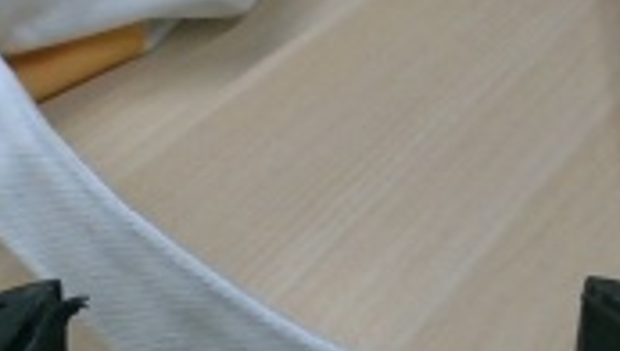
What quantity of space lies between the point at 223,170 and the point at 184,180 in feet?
0.035

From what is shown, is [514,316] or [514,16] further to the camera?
[514,16]

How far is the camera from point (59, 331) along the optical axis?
0.290ft

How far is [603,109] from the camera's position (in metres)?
0.228

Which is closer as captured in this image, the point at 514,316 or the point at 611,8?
the point at 514,316

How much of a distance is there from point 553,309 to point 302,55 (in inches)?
4.09

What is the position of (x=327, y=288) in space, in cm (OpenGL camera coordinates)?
(0.4, -2.6, -17.5)

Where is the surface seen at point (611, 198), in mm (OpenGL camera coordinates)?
(76, -7, -204)

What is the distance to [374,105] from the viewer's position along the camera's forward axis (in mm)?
221

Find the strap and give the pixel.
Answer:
[220,345]

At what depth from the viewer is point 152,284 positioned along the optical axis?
0.104m

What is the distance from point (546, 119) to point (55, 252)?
0.152 metres

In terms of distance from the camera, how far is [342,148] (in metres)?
0.208

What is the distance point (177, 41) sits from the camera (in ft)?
0.770

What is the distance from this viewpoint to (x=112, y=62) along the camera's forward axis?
22.0 cm

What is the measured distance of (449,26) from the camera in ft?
0.820

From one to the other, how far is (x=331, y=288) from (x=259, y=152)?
0.152ft
